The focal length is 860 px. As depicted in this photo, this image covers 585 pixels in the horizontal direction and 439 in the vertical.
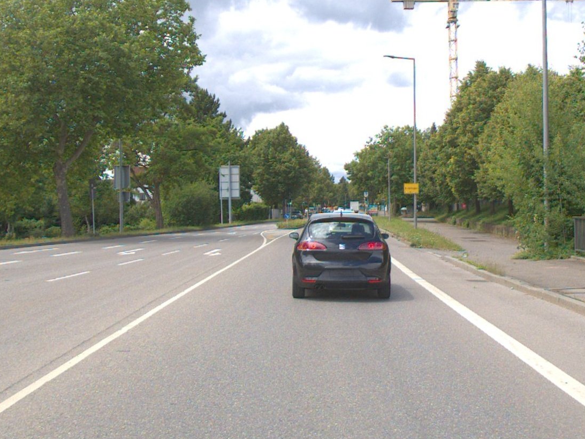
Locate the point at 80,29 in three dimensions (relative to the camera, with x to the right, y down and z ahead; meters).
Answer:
(-10.20, -8.71, 41.83)

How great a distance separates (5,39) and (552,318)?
3546 cm

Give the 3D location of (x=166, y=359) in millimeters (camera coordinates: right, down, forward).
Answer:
(-1309, 1387, 9062)

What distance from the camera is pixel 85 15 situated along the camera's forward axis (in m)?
43.1

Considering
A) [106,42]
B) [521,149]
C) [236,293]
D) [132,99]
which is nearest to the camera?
[236,293]

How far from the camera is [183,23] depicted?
48.0 meters

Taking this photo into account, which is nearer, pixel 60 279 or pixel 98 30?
pixel 60 279

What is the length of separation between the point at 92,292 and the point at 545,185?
13811mm

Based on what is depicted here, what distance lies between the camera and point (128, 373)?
8372 mm

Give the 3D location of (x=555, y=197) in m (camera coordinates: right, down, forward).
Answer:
(7.50, -0.61, 24.42)

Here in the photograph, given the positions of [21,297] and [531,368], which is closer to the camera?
[531,368]

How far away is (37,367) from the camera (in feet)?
28.1

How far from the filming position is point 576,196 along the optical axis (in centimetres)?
2224

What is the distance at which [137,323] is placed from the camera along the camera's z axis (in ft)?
39.0

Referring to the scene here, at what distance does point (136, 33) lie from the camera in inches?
1785

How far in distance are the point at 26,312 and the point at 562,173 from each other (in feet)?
60.8

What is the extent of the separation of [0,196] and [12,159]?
7.30m

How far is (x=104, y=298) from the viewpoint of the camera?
1526 centimetres

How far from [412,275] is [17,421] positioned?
618 inches

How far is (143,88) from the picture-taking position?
4765 cm

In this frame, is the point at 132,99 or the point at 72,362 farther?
the point at 132,99

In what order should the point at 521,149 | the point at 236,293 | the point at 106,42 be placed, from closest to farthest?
the point at 236,293 < the point at 521,149 < the point at 106,42

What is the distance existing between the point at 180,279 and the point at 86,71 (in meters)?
25.2
